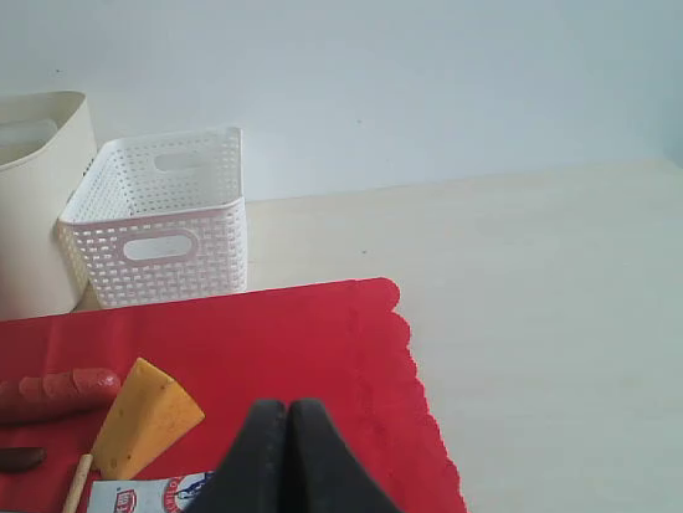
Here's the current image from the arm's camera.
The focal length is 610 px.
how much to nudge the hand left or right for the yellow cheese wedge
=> Left by 0.074 metres
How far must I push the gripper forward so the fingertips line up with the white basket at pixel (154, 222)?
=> Roughly 0.354 metres
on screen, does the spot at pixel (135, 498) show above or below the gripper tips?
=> Below
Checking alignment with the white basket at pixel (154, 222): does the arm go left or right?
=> Left
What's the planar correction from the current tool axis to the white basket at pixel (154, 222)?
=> Left by 0.094 metres, down by 0.056 metres
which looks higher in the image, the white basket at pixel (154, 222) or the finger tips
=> The white basket at pixel (154, 222)
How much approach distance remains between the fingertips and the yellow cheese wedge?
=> Roughly 0.208 metres
